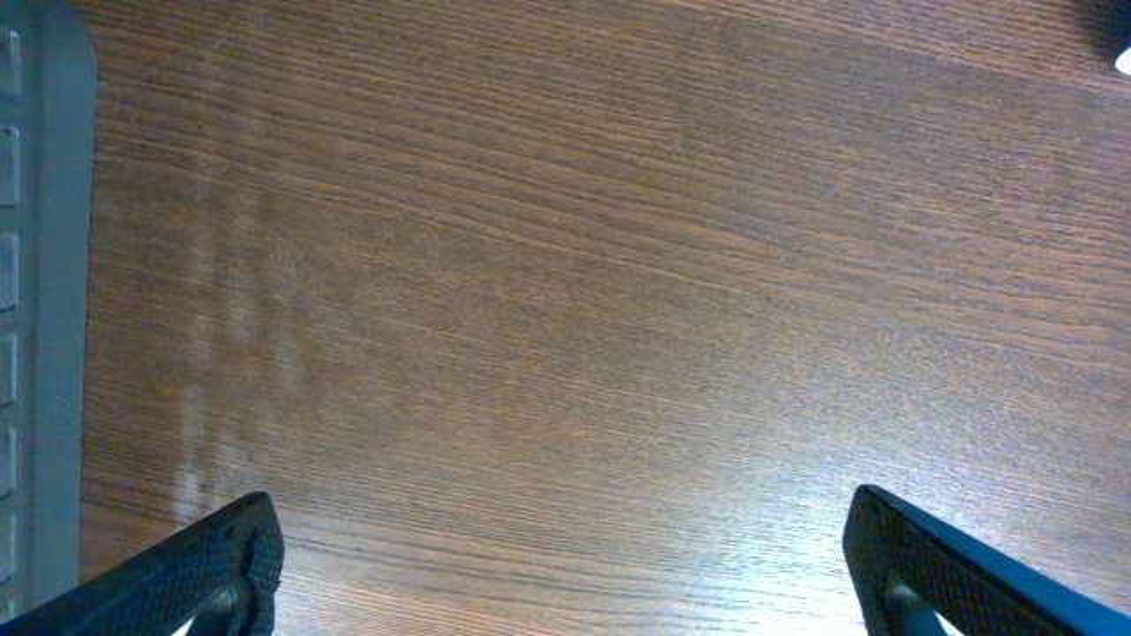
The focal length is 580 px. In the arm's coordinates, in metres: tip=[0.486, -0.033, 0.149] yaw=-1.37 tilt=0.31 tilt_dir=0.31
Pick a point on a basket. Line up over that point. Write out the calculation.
Basket: pixel (37, 265)
Spot straight below the gripper: (578, 344)
Gap right in the picture: about -0.213 m
Gap up in the picture: about 0.034 m
Picture right, in the arm's axes = (cos(yaw), sin(yaw)) = (cos(-1.37), sin(-1.37)) = (0.199, -0.980)
Picture up, in the arm's axes = (-sin(yaw), cos(yaw)) = (0.980, 0.199)
Move = gap right * picture right + gap up * picture up = -0.213 * (0.199, -0.980) + 0.034 * (0.980, 0.199) = (-0.009, 0.216) m
Target = tip + move = (0.486, -0.033) + (-0.009, 0.216) = (0.477, 0.183) m
Distance to move = sqrt((-0.009)^2 + 0.216^2) = 0.216 m
Lined up to begin with (within 0.02 m)? 0.216 >= 0.02, so no
